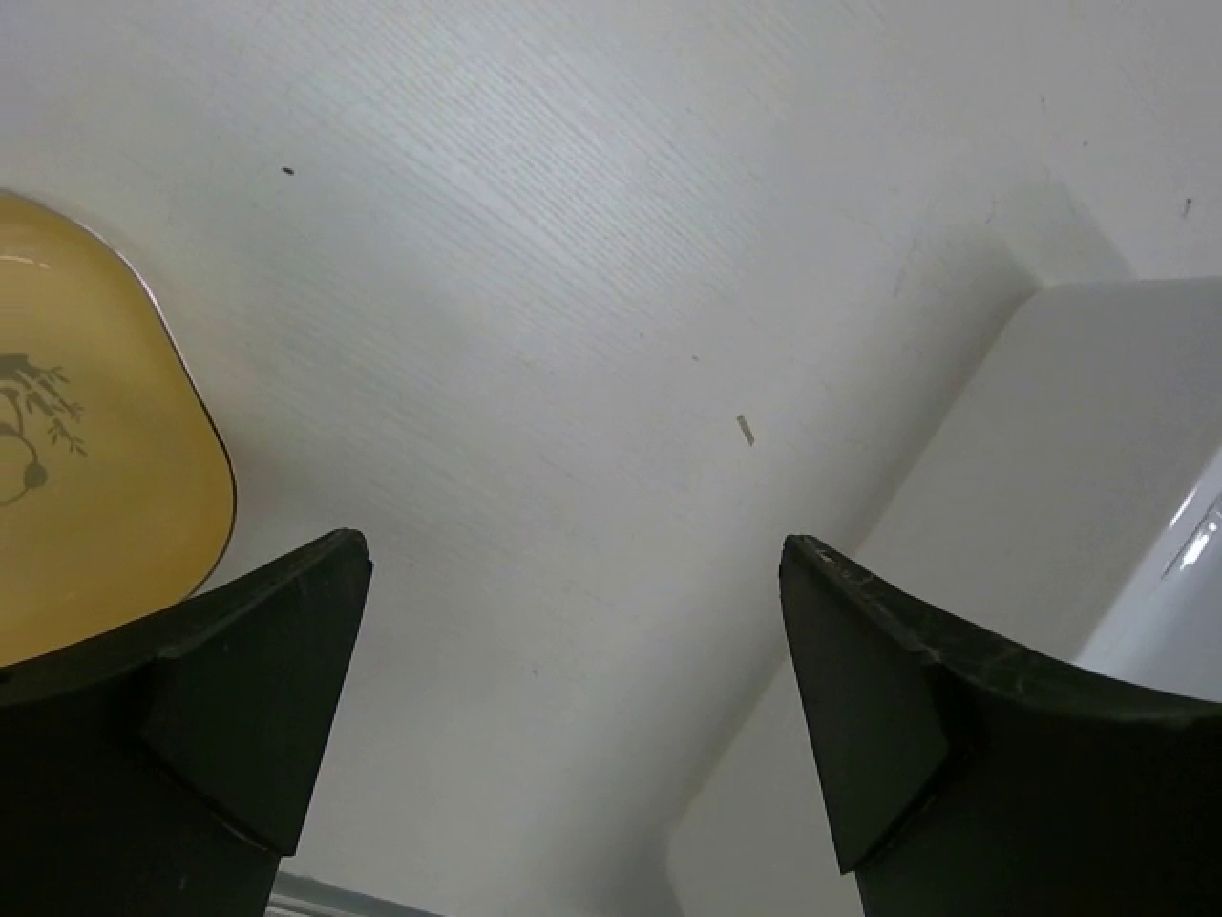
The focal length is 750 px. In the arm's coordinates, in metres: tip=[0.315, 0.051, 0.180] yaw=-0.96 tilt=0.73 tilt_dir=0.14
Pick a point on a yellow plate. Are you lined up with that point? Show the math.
Yellow plate: pixel (117, 478)
Going straight down, the gripper lands at: (431, 412)
Error right in the picture ~ -0.114 m
Error up in the picture ~ -0.016 m
Picture right, in the arm's axes = (cos(yaw), sin(yaw)) = (cos(-0.96), sin(-0.96)) = (0.574, -0.819)
Picture up, in the arm's axes = (-sin(yaw), cos(yaw)) = (0.819, 0.574)
Move = error right * picture right + error up * picture up = -0.114 * (0.574, -0.819) + (-0.016) * (0.819, 0.574) = (-0.079, 0.084) m
New position = tip + move = (0.315, 0.051) + (-0.079, 0.084) = (0.236, 0.135) m
Distance to move = sqrt((-0.079)**2 + 0.084**2) = 0.115 m
Lined up (within 0.02 m)? 0.115 >= 0.02, so no
